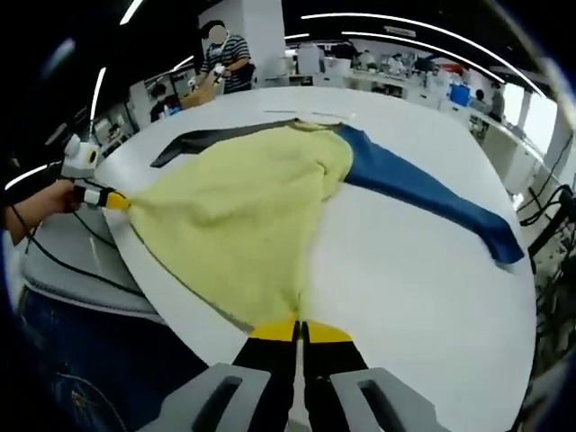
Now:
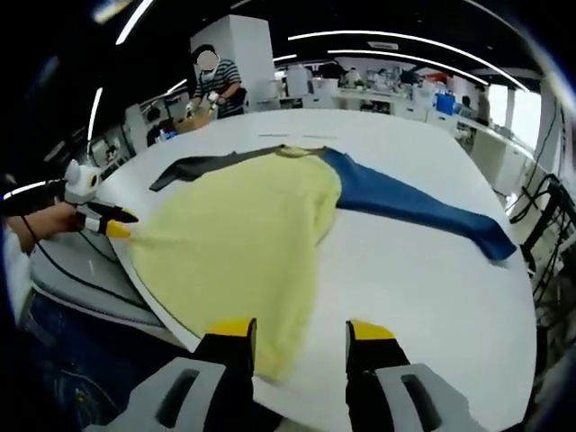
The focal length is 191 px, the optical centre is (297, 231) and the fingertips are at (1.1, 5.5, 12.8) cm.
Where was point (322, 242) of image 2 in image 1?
[327, 215]
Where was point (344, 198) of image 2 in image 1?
[356, 175]
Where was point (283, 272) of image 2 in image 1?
[287, 241]
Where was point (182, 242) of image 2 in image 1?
[186, 211]
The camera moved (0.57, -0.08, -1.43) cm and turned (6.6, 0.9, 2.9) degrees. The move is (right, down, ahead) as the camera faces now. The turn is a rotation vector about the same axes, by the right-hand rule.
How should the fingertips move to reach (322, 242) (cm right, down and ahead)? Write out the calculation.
In image 1: (327, 215)
Lens distortion: small
Corrected for the turn = (327, 215) rotated by (-6.6, -0.9, -2.9) degrees = (324, 236)
Disparity in y = 236 − 242 = -6 px, too small to triangulate
Estimated depth ≈ 21.6 cm
Right of the camera = (x − centre x) × depth / focal length = (322 − 297) × 21.6 / 191 = 2.8 cm
Down from the camera = (y − centre y) × depth / focal length = (242 − 231) × 21.6 / 191 = 1.2 cm
Offset = (right, down, depth) − fingertips = (2.8, 1.2, 21.6) − (1.1, 5.5, 12.8) = (1.7, -4.3, 8.8) cm
Would closing now pinch that exact spot? no
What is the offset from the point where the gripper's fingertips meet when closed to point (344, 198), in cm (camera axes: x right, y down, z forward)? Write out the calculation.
In image 1: (356, 175)
Lens distortion: small
Corrected for the turn = (356, 175) rotated by (-6.6, -0.9, -2.9) degrees = (349, 196)
Disparity in x = 349 − 344 = 5 px, too small to triangulate
Estimated depth ≈ 26.6 cm
Right of the camera ≈ 6.7 cm
Down from the camera ≈ -4.8 cm
Offset = (right, down, depth) − fingertips = (6.7, -4.8, 26.6) − (1.1, 5.5, 12.8) = (5.6, -10.3, 13.8) cm
Would closing now pinch that exact spot? no
